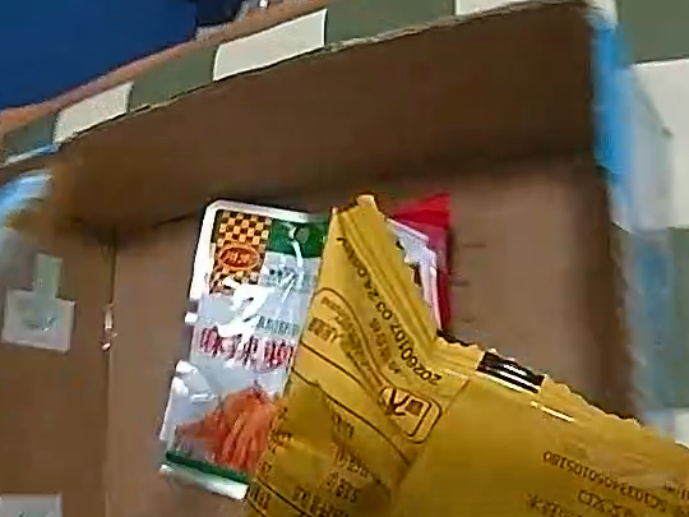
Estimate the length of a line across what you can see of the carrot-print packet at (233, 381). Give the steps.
True size ≈ 14.3 cm
Edges: (213, 490), (268, 205)
Size in the image = sqrt((268 - 213)^2 + (490 - 205)^2) = 290 px
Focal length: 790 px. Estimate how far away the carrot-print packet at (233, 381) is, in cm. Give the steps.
Depth = focal length * true size / size in the image = 790 * 14.3 / 290 = 39.0 cm
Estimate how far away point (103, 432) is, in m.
0.436
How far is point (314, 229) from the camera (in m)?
0.374
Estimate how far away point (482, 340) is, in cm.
32.5
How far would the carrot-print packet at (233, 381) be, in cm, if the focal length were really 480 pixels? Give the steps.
Depth = focal length * true size / size in the image = 480 * 14.3 / 290 = 23.7 cm
